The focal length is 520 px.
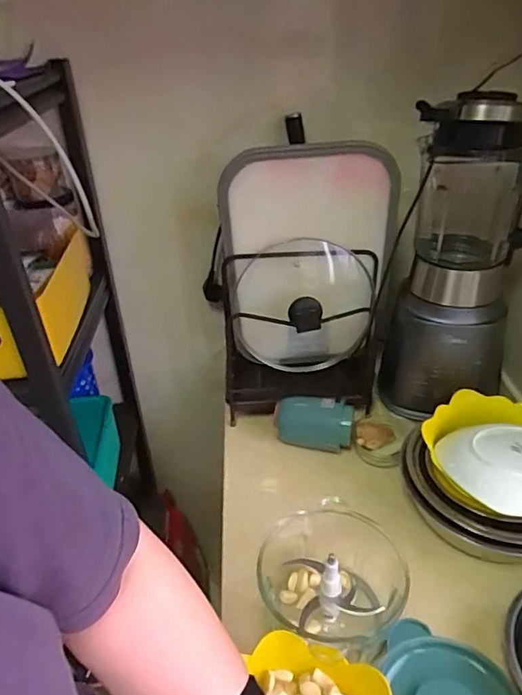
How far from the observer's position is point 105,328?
1.11m

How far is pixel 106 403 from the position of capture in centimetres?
97.0

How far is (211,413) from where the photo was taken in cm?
112.3

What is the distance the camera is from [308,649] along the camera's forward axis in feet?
1.73

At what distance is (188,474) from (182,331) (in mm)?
331

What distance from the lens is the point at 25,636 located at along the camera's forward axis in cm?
26.2

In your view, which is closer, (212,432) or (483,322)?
(483,322)

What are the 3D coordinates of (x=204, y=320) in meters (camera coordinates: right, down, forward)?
(-0.114, -0.054, 1.047)

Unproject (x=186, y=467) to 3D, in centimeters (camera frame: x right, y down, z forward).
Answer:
(-16.6, 27.1, 115.2)

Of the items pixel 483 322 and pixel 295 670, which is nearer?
pixel 295 670

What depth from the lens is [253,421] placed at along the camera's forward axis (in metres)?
0.96

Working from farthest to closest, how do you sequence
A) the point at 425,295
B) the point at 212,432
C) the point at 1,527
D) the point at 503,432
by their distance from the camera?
the point at 212,432 → the point at 425,295 → the point at 503,432 → the point at 1,527

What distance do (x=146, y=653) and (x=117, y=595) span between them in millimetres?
41

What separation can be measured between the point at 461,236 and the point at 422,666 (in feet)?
2.05

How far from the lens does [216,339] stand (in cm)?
105.5

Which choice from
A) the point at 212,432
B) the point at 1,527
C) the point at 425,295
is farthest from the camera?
the point at 212,432

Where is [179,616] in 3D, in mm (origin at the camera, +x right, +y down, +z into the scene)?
(-55, 181, 340)

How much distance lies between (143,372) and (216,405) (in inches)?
6.86

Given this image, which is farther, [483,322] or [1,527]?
[483,322]

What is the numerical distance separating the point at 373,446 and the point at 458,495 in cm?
19.3

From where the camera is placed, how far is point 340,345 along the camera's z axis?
910 millimetres

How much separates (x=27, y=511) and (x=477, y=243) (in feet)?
2.56

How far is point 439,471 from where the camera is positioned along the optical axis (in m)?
0.69
